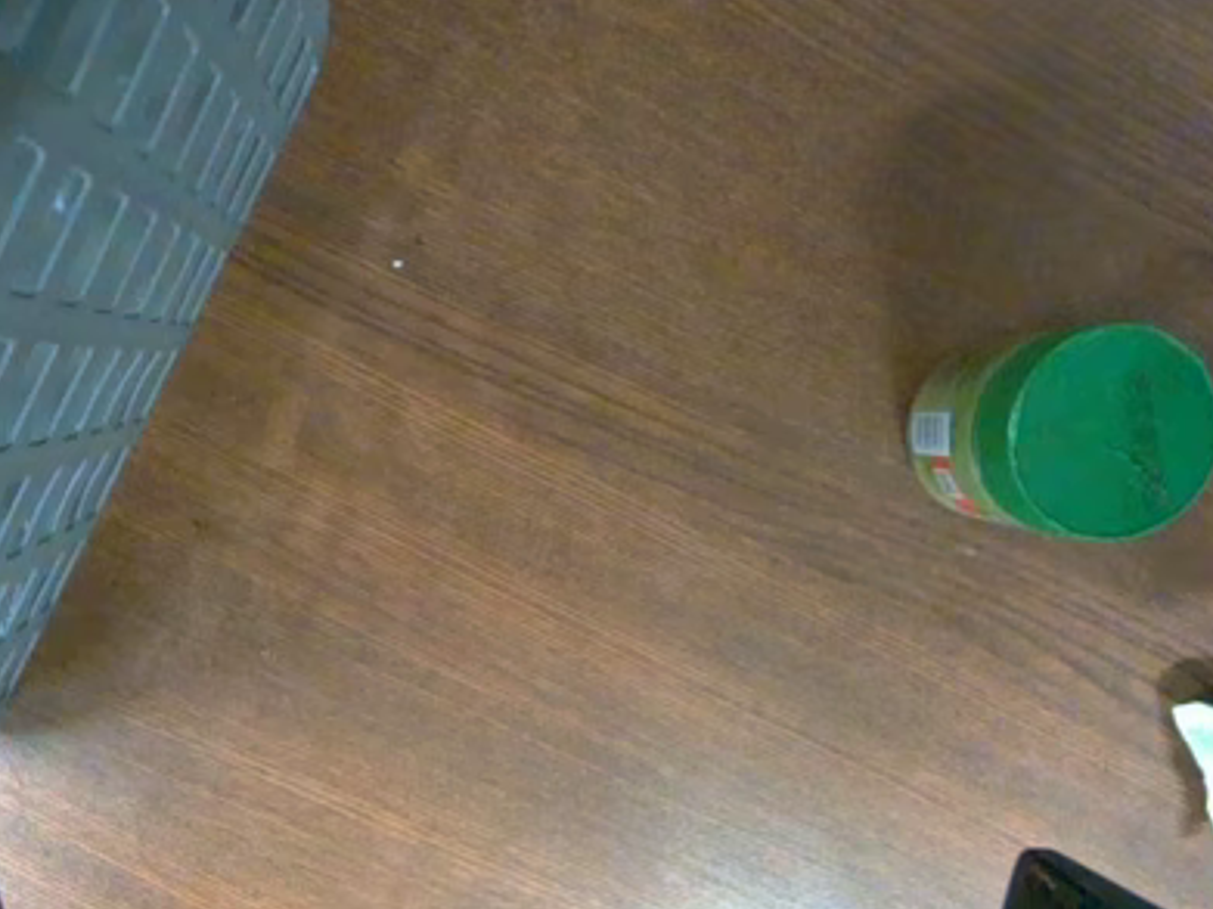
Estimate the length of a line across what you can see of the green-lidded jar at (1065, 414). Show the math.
Real size ~ 6.1 cm
Edge pixels: (1065, 333), (1065, 535)
Apparent size = 535 - 333 = 202 px
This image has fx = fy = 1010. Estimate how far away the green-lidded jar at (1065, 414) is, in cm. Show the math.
Depth = focal length * real size / apparent size = 1010 * 6.1 / 202 = 30.5 cm
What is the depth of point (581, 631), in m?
0.398
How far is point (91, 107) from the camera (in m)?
0.192
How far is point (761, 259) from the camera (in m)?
0.381
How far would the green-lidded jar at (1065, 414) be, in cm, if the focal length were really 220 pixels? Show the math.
Depth = focal length * real size / apparent size = 220 * 6.1 / 202 = 6.6 cm
